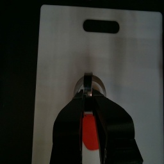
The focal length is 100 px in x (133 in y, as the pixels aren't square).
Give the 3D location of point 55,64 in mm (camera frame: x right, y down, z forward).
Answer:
(-58, -30, 228)

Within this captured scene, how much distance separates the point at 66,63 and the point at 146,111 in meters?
0.197

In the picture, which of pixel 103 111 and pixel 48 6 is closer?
pixel 103 111

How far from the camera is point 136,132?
0.718 ft

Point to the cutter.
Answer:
(88,83)

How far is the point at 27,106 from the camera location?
0.735 feet

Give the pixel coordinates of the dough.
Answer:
(89, 131)

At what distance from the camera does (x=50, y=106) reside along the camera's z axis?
22.1 centimetres

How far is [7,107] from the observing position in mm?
223

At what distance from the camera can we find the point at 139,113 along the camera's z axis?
0.221 metres

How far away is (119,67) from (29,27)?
22.4 centimetres

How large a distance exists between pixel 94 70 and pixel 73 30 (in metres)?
0.084

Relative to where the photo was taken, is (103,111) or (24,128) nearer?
(103,111)

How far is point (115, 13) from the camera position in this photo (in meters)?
0.238

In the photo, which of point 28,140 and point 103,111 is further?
point 28,140

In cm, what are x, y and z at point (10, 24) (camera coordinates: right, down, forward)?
(-16.9, -10.3, 23.7)

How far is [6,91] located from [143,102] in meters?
0.311

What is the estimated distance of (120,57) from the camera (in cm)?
23.0

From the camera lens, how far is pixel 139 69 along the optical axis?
0.750 feet
